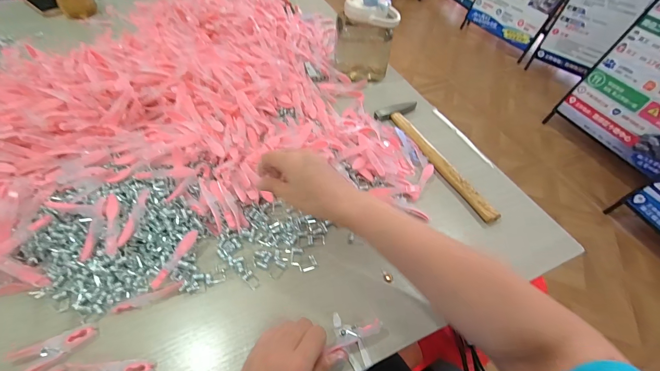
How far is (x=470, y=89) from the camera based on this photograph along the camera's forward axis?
188.4 centimetres

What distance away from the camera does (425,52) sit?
6.859 feet

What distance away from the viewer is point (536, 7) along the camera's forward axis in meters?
1.980

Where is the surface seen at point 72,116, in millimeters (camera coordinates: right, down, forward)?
(-399, -106, 473)

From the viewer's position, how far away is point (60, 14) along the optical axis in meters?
0.798

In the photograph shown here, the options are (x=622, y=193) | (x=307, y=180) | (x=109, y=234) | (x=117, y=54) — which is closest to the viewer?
(x=307, y=180)

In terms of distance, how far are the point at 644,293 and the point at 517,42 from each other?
5.523 feet

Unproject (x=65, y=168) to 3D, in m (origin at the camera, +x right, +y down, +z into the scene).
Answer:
(-0.368, -0.024, 0.425)

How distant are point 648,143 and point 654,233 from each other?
1.448 ft

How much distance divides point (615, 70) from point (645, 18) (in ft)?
0.721

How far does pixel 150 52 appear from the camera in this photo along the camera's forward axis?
58.0 centimetres

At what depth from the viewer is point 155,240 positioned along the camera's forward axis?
0.383m

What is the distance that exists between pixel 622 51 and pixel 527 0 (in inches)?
33.49

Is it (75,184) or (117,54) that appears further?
(117,54)

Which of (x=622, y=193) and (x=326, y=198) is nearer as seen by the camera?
(x=326, y=198)

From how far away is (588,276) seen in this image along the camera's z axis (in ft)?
3.657

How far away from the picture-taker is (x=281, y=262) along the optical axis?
38.7 cm

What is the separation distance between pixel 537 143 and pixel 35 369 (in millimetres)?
1930

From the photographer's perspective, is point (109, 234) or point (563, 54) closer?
point (109, 234)

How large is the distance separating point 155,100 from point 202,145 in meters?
0.168

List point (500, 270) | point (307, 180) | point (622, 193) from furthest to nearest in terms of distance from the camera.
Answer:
1. point (622, 193)
2. point (307, 180)
3. point (500, 270)

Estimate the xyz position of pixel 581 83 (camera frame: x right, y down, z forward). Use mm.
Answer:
(1274, -516, 1544)

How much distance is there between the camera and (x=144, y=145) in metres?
0.445
